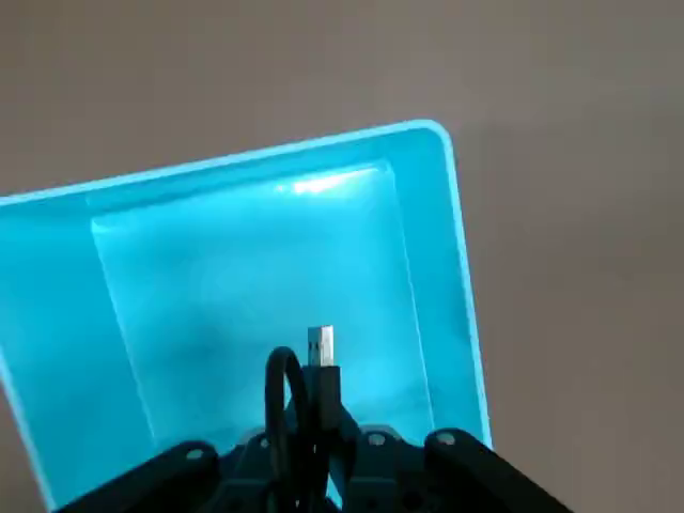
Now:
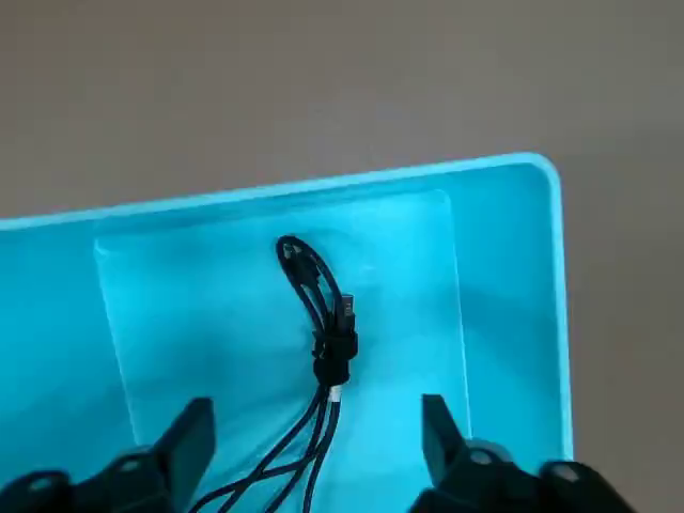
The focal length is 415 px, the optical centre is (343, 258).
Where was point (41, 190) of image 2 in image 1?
[42, 179]
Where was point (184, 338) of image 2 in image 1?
[172, 299]
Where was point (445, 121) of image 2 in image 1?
[384, 100]
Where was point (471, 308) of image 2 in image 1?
[415, 259]
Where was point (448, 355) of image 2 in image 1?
[401, 303]
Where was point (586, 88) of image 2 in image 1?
[505, 64]
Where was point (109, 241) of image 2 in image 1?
[104, 214]
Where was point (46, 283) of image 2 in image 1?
[52, 254]
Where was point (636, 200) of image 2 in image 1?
[556, 160]
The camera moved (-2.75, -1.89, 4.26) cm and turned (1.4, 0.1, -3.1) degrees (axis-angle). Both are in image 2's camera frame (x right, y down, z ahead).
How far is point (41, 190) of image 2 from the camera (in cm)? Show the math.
In image 1: (42, 179)
Lens distortion: small
Corrected for the turn = (42, 179) rotated by (-1.4, -0.1, 3.1) degrees = (47, 173)
Parallax in y = 173 − 190 = -17 px
Pixels from centre = 173 − 258 = -85 px
Depth = (focal length × move down − pixels from centre × move ahead) ÷ parallax = (415 × (-1.89) − (-85) × 4.26) ÷ (-17) = (-784.35 − (-362.1)) ÷ (-17) = -422.25 ÷ (-17) = 24.8 cm
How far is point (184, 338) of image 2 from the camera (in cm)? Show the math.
In image 1: (172, 299)
Lens distortion: small
Corrected for the turn = (172, 299) rotated by (-1.4, -0.1, 3.1) degrees = (168, 300)
Parallax in y = 300 − 338 = -38 px
Pixels from centre = 300 − 258 = 42 px
Depth = (focal length × move down − pixels from centre × move ahead) ÷ parallax = (415 × (-1.89) − 42 × 4.26) ÷ (-38) = (-784.35 − 178.92) ÷ (-38) = -963.27 ÷ (-38) = 25.3 cm
